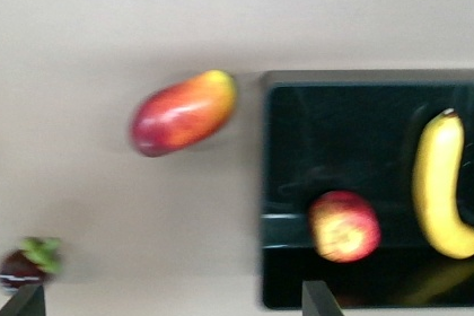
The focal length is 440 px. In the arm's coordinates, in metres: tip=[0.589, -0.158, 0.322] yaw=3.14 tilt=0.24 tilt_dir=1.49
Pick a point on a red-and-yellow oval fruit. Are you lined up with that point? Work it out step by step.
Red-and-yellow oval fruit: pixel (180, 116)
Going straight down, the gripper lands at: (198, 99)
Offset right in the picture ≈ -0.018 m
Offset up in the picture ≈ -0.015 m
Picture right, in the arm's axes = (cos(yaw), sin(yaw)) = (cos(3.14), sin(3.14)) = (-1.000, 0.002)
Picture up, in the arm's axes = (-sin(yaw), cos(yaw)) = (-0.002, -1.000)
Move = offset right × picture right + offset up × picture up = -0.018 × (-1.000, 0.002) + (-0.015) × (-0.002, -1.000) = (0.018, 0.015) m
New position = tip + move = (0.589, -0.158) + (0.018, 0.015) = (0.607, -0.143) m
Length of the move = √(0.018² + 0.015²) = 0.023 m
Lined up (within 0.02 m)? 0.023 ≥ 0.02, so no
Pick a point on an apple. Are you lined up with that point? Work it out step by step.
Apple: pixel (342, 219)
Going straight down, the gripper lands at: (198, 99)
Offset right in the picture ≈ 0.148 m
Offset up in the picture ≈ -0.132 m
Picture right, in the arm's axes = (cos(yaw), sin(yaw)) = (cos(3.14), sin(3.14)) = (-1.000, 0.002)
Picture up, in the arm's axes = (-sin(yaw), cos(yaw)) = (-0.002, -1.000)
Move = offset right × picture right + offset up × picture up = 0.148 × (-1.000, 0.002) + (-0.132) × (-0.002, -1.000) = (-0.148, 0.132) m
New position = tip + move = (0.589, -0.158) + (-0.148, 0.132) = (0.441, -0.026) m
Length of the move = √((-0.148)² + 0.132²) = 0.198 m
Lined up (within 0.02 m)? 0.198 ≥ 0.02, so no
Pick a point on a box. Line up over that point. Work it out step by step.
Box: pixel (342, 129)
Going straight down, the gripper lands at: (198, 99)
Offset right in the picture ≈ 0.159 m
Offset up in the picture ≈ -0.052 m
Picture right, in the arm's axes = (cos(yaw), sin(yaw)) = (cos(3.14), sin(3.14)) = (-1.000, 0.002)
Picture up, in the arm's axes = (-sin(yaw), cos(yaw)) = (-0.002, -1.000)
Move = offset right × picture right + offset up × picture up = 0.159 × (-1.000, 0.002) + (-0.052) × (-0.002, -1.000) = (-0.159, 0.052) m
New position = tip + move = (0.589, -0.158) + (-0.159, 0.052) = (0.430, -0.106) m
Length of the move = √((-0.159)² + 0.052²) = 0.167 m
Lined up before moving (within 0.02 m)? 0.167 ≥ 0.02, so no
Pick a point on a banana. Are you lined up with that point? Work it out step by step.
Banana: pixel (457, 240)
Going straight down, the gripper lands at: (198, 99)
Offset right in the picture ≈ 0.289 m
Offset up in the picture ≈ -0.177 m
Picture right, in the arm's axes = (cos(yaw), sin(yaw)) = (cos(3.14), sin(3.14)) = (-1.000, 0.002)
Picture up, in the arm's axes = (-sin(yaw), cos(yaw)) = (-0.002, -1.000)
Move = offset right × picture right + offset up × picture up = 0.289 × (-1.000, 0.002) + (-0.177) × (-0.002, -1.000) = (-0.289, 0.178) m
New position = tip + move = (0.589, -0.158) + (-0.289, 0.178) = (0.300, 0.020) m
Length of the move = √((-0.289)² + 0.178²) = 0.339 m
Lined up (within 0.02 m)? 0.339 ≥ 0.02, so no
